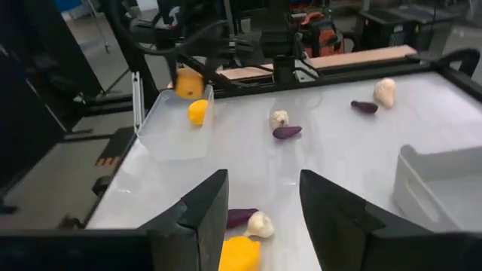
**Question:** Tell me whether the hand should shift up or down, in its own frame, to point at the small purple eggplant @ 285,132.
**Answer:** down

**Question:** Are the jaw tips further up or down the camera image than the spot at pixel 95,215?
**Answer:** up

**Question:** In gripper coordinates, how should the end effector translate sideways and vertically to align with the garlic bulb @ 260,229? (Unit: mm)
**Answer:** 13 mm right, then 165 mm down

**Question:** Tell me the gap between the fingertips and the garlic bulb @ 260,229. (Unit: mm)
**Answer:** 228 mm

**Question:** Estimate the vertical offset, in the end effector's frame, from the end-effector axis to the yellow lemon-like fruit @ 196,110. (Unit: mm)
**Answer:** 74 mm down

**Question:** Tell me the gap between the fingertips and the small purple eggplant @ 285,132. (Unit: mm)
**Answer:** 373 mm

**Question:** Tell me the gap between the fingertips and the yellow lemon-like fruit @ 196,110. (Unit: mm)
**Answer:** 433 mm

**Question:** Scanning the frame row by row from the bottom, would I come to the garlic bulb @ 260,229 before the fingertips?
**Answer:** yes

